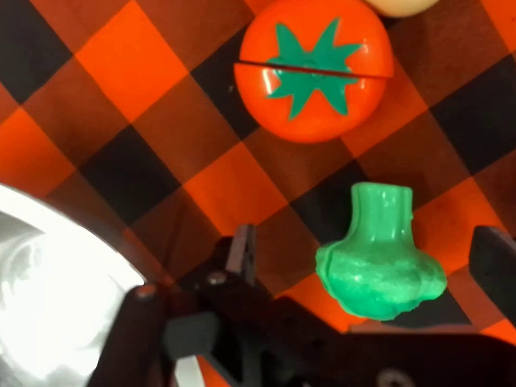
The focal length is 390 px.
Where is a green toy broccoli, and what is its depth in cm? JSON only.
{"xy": [383, 268], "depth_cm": 15.7}
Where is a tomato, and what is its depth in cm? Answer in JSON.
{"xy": [313, 70], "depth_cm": 13.7}
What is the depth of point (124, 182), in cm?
20.4
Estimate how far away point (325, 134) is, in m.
0.15
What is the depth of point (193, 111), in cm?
19.0
